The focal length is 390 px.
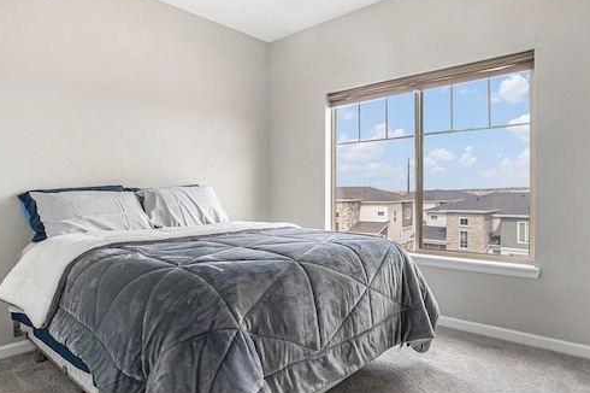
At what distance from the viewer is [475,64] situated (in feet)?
9.18

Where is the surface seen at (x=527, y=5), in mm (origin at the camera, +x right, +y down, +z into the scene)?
(1537, -1256, 2528)

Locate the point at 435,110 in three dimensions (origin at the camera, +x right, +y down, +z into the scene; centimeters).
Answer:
(113, -69, 310)

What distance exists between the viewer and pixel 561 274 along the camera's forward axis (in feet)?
7.80

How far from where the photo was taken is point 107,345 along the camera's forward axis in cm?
139

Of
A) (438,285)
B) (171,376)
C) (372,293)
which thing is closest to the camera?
(171,376)

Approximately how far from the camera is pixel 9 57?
2.59 metres

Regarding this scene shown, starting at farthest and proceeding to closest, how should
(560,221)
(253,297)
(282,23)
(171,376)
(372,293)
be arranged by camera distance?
(282,23), (560,221), (372,293), (253,297), (171,376)

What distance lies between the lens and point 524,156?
8.68 feet

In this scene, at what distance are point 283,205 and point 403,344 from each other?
223 centimetres

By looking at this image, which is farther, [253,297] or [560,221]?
[560,221]

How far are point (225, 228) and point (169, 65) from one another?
1.72 metres

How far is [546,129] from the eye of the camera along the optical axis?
2449mm

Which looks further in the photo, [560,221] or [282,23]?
[282,23]

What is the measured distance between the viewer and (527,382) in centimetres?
197

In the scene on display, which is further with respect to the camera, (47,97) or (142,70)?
(142,70)

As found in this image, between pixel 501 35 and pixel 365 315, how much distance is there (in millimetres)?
2164

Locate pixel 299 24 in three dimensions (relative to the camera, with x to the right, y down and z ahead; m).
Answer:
(0.05, -1.65, 3.79)

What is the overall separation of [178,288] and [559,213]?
91.8 inches

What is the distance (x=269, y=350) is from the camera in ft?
4.46

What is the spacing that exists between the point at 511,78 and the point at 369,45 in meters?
1.21

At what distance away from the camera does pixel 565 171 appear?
2.37 meters

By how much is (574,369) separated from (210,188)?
2.81m
